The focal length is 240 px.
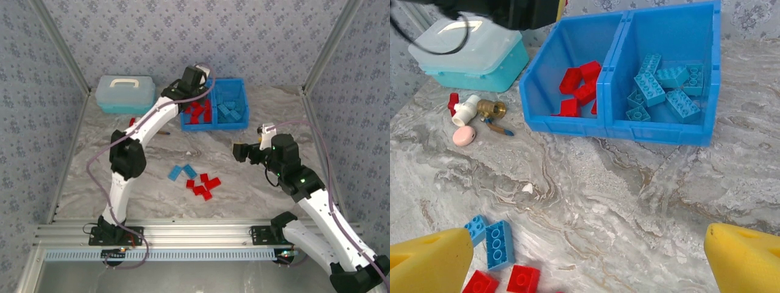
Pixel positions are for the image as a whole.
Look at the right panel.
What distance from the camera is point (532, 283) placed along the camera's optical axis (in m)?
0.30

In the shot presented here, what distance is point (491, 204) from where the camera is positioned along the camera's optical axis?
0.41 metres

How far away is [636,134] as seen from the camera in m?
0.37

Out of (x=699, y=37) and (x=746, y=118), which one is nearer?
(x=746, y=118)

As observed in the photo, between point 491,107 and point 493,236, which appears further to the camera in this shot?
point 491,107

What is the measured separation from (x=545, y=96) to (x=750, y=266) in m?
0.43

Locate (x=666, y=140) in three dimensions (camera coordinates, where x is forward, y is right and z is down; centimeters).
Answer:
(35.9, 12.2, -1.0)

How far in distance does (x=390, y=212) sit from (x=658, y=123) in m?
0.53

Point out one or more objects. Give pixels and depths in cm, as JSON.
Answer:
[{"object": "pale-blue lidded case", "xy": [472, 57], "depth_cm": 51.7}, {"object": "blue lego", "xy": [499, 245], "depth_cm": 34.1}, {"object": "brass fitting", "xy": [488, 109], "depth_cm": 51.9}, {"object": "red lego", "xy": [522, 278], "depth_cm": 30.9}, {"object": "pink disc", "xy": [463, 134], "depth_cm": 51.0}]

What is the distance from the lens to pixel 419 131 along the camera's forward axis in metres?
0.59

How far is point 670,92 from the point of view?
1.371 ft

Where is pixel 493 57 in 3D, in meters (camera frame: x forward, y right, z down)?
(0.536, -0.210, -0.200)

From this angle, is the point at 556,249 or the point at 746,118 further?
the point at 746,118

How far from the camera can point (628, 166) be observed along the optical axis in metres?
0.39

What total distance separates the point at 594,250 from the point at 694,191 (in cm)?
16.3

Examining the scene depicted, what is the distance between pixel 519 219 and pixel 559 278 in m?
0.12

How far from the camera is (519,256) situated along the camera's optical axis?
0.35 metres

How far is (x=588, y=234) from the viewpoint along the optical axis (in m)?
0.34
